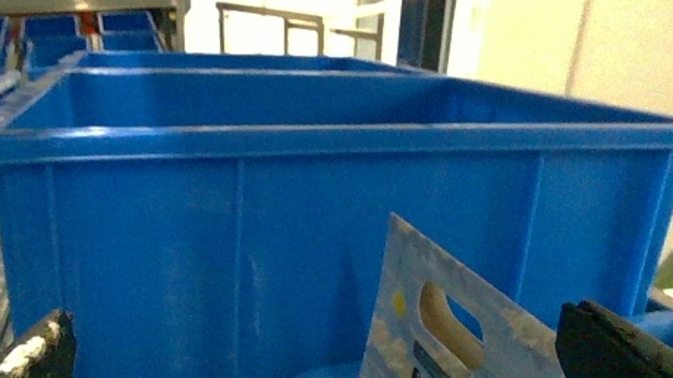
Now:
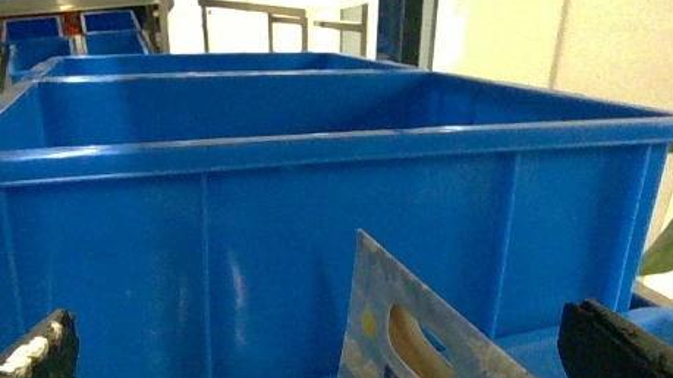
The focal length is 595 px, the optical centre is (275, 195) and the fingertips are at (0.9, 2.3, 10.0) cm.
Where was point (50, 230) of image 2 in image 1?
[91, 207]
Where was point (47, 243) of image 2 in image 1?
[88, 219]
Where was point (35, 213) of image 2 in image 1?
[78, 190]
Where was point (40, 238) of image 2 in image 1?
[82, 213]
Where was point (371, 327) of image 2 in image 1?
[401, 305]
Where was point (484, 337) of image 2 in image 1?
[518, 306]
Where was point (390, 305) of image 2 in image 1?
[422, 283]
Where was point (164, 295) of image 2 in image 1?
[196, 274]
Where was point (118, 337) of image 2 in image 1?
[147, 315]
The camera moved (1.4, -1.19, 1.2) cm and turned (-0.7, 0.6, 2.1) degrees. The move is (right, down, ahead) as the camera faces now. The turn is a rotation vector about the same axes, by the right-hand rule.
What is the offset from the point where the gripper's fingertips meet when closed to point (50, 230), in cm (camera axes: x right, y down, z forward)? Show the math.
Match in image 1: (91, 207)
Lens distortion: small
Corrected for the turn = (91, 207) rotated by (0.7, -0.6, -2.1) degrees = (85, 207)
Shift in x = 85 - 50 = 35 px
Pixels from centre = 85 - 275 = -190 px
Depth = (focal length * move right - pixels from centre * move ahead) / shift = (595 * 1.4 - (-190) * 1.2) / 35 = (833 - (-228)) / 35 = 1061 / 35 = 30.3 cm
Right of the camera = (x - centre x) * depth / focal length = (50 - 275) * 30.3 / 595 = -11.5 cm
Down from the camera = (y - centre y) * depth / focal length = (230 - 195) * 30.3 / 595 = 1.8 cm
From the fingertips = (right, down, depth) - fingertips = (-11.5, 1.8, 30.3) - (0.9, 2.3, 10.0) = (-12.4, -0.5, 20.3) cm
Between the fingers? no
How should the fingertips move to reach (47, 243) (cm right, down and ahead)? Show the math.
Match in image 1: (88, 219)
Lens distortion: small
Corrected for the turn = (88, 219) rotated by (0.7, -0.6, -2.1) degrees = (82, 219)
Shift in x = 82 - 47 = 35 px
Pixels from centre = 82 - 275 = -193 px
Depth = (focal length * move right - pixels from centre * move ahead) / shift = (595 * 1.4 - (-193) * 1.2) / 35 = (833 - (-231.6)) / 35 = 1064.6 / 35 = 30.4 cm
Right of the camera = (x - centre x) * depth / focal length = (47 - 275) * 30.4 / 595 = -11.6 cm
Down from the camera = (y - centre y) * depth / focal length = (243 - 195) * 30.4 / 595 = 2.5 cm
From the fingertips = (right, down, depth) - fingertips = (-11.6, 2.5, 30.4) - (0.9, 2.3, 10.0) = (-12.5, 0.2, 20.4) cm
Between the fingers? no
